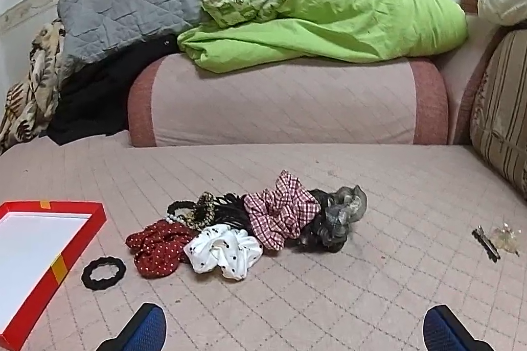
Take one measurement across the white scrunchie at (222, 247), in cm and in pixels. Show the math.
Physical size ≈ 8.3 cm
Edge pixels: (188, 244), (260, 257)
Size in pixels = √((260 - 188)² + (257 - 244)²) = 73 px
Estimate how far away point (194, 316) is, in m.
0.29
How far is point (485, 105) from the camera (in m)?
0.59
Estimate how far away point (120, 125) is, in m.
0.75
